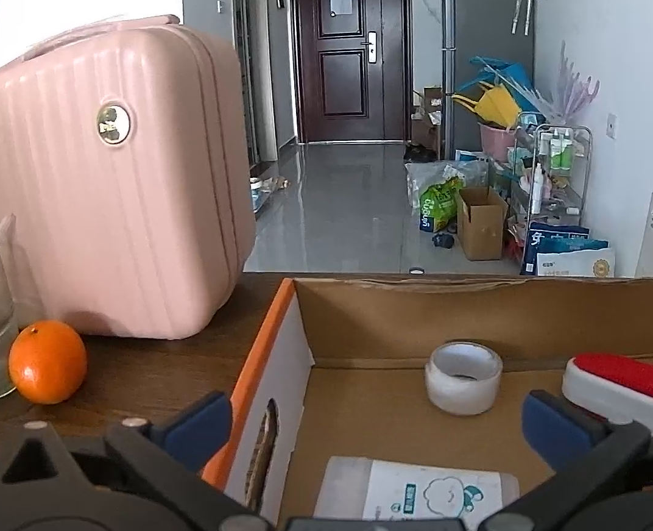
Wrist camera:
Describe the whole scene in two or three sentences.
A gripper reaches over an open cardboard box on a dark wooden table, with a roll of tape and a few other items inside the box. A pink case and a piece of fruit are on the table to the left. Behind the table, a shiny floor leads to a dark door, with a cart and assorted household items along the right wall.
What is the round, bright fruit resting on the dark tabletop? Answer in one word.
Orange
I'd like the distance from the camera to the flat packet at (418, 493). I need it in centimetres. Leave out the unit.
17
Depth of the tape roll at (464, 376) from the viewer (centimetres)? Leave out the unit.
27
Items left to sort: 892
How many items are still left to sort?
There are 892 items left to sort.
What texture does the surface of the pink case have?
It has raised vertical ribs running down its surface.
